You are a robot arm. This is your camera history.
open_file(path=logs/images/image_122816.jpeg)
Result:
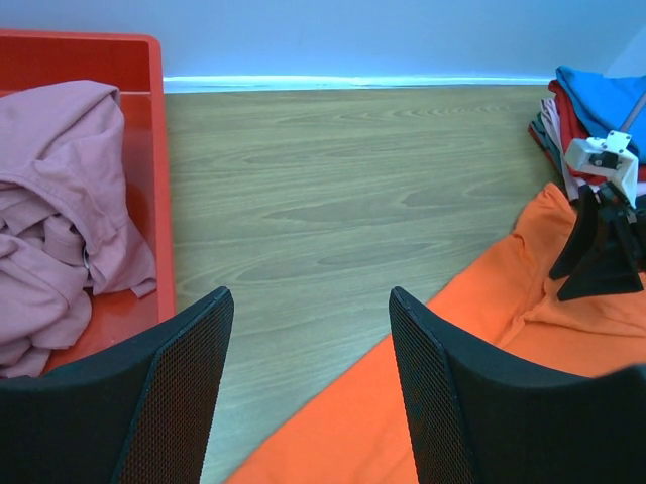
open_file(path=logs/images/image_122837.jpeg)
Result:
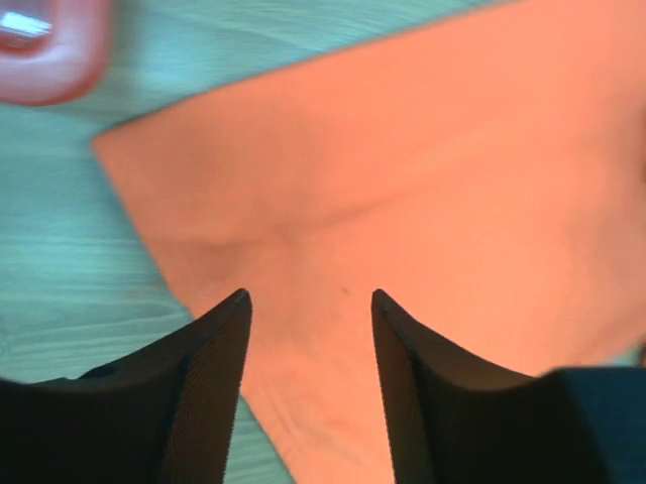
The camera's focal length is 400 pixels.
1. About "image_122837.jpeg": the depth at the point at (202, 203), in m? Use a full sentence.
The estimated depth of the point at (202, 203) from the camera is 0.207 m.
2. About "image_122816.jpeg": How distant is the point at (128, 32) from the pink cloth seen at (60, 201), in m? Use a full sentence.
Going straight from the pink cloth seen at (60, 201) to the point at (128, 32) covers 0.324 m.
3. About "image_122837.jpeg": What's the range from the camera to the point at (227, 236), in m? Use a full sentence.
The picture puts the point at (227, 236) at a depth of 0.216 m.
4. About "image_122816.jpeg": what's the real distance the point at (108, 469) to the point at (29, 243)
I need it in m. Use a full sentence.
The vector from the point at (108, 469) to the point at (29, 243) has a length of 0.332 m.
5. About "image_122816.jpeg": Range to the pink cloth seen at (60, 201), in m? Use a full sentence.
The distance from the camera to the pink cloth seen at (60, 201) is 0.316 m.
